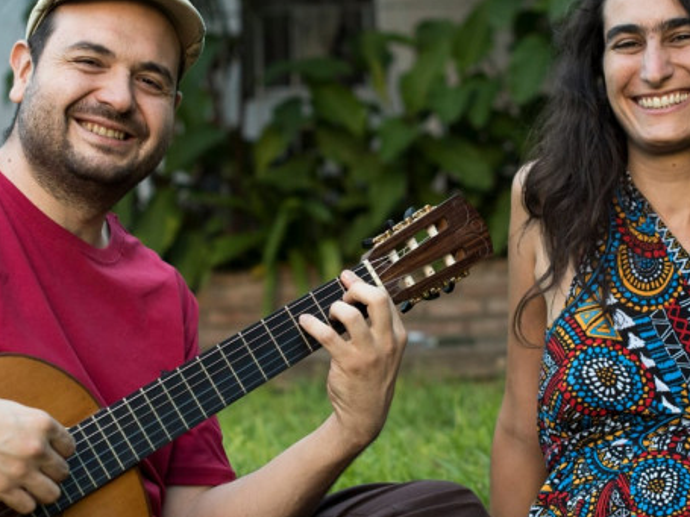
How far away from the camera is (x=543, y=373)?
2.55m

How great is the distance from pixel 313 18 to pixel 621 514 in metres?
6.24

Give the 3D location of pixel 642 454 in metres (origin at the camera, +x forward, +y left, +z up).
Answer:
(2.38, -0.51, -0.33)

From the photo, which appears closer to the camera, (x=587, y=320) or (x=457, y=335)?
(x=587, y=320)

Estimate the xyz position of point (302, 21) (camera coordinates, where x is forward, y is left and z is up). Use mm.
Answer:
(8258, 252, 1404)

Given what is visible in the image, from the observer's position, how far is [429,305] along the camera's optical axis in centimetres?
696

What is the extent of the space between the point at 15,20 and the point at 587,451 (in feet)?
21.4

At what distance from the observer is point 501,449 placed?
8.90 ft

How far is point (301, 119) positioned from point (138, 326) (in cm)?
460

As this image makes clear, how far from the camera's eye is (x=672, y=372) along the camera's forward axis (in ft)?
7.81

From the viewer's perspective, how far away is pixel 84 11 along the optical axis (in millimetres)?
2571

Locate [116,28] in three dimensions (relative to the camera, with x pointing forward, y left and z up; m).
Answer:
(2.56, 0.42, 0.42)

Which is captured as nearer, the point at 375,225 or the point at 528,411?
the point at 528,411

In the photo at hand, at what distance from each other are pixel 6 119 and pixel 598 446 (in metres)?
6.43

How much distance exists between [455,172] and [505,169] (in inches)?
22.5

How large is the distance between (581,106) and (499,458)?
70cm

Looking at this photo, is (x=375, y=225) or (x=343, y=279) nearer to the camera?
(x=343, y=279)

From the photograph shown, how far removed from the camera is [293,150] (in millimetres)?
7444

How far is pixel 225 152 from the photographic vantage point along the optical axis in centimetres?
728

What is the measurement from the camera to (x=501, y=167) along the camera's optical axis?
280 inches

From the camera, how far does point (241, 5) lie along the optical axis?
7.56 m
